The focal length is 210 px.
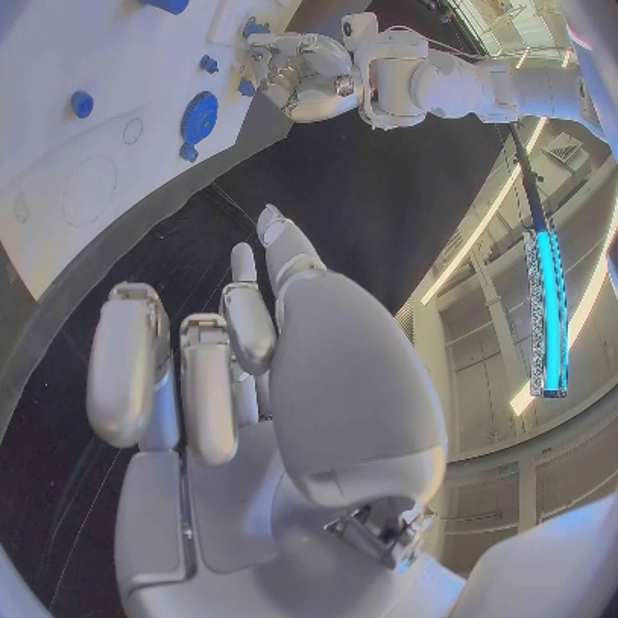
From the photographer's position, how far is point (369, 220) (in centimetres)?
106.5

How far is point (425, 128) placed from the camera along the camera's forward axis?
0.811 meters

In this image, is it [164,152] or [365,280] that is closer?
[164,152]

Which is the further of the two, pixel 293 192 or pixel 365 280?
pixel 365 280

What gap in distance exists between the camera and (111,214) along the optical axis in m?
0.155

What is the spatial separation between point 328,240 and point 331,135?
44.8 cm

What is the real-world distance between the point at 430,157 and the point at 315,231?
73.9cm

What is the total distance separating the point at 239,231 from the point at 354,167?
2.090 feet

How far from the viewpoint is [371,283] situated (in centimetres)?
125.7

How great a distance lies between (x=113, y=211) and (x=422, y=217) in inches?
51.88

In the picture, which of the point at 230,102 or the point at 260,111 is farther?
the point at 260,111

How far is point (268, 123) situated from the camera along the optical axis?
1.448 ft

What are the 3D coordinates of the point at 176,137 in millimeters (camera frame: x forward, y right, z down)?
(189, -166, -175)

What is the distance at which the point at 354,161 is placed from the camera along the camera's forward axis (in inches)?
35.88

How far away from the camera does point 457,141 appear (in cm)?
84.2

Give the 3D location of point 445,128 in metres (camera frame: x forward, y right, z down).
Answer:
(0.805, 0.762, -0.766)

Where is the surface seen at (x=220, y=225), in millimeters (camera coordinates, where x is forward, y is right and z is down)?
(881, -416, -317)

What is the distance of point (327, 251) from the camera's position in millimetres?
1141

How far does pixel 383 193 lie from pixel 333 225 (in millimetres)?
309

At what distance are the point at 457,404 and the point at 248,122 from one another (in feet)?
10.200

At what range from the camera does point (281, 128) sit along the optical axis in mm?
561

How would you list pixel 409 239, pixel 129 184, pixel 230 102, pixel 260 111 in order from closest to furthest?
pixel 129 184
pixel 230 102
pixel 260 111
pixel 409 239

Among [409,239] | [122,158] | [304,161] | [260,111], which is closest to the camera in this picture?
[122,158]
